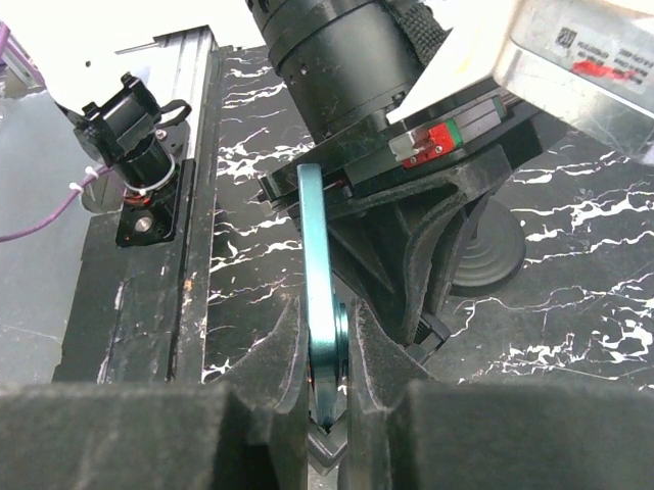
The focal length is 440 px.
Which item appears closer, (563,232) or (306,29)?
(306,29)

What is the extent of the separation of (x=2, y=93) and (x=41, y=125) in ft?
0.481

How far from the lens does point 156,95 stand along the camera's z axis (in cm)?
67.1

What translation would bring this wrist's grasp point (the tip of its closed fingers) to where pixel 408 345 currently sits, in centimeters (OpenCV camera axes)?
(3.6, 2.6, 5.6)

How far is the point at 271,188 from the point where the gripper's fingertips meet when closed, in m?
0.059

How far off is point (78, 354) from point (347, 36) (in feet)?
1.435

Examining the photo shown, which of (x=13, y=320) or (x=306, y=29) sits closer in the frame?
(x=306, y=29)

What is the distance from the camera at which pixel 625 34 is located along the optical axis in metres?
0.077

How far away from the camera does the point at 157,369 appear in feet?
1.402

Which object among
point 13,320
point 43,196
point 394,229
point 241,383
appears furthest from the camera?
point 43,196

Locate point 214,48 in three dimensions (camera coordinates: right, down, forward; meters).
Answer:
(-0.182, -0.318, 0.719)

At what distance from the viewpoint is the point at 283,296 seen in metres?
0.443

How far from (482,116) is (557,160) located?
1.352 ft

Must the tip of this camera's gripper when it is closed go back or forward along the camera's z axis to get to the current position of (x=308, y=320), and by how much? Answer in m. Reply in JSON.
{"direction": "back", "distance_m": 0.031}

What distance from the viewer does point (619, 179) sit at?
1.466 feet

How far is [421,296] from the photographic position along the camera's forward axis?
0.183m

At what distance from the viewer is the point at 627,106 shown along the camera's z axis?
8.2cm

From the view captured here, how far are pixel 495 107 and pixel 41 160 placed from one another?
2.243ft

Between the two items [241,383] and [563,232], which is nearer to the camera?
[241,383]

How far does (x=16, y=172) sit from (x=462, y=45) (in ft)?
2.326

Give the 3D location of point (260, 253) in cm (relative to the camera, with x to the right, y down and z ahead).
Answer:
(-7.1, 0.9, 47.6)

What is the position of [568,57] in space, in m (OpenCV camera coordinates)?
(0.047, -0.037, 0.085)

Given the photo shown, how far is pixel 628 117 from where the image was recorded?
8.3cm

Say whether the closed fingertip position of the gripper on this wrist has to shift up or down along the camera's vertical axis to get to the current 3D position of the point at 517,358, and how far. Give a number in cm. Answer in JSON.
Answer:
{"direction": "down", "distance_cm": 7.5}

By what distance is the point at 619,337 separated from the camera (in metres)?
0.364

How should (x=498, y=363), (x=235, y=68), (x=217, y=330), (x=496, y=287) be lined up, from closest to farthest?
(x=498, y=363) < (x=496, y=287) < (x=217, y=330) < (x=235, y=68)

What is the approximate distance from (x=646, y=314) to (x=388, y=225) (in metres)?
0.330
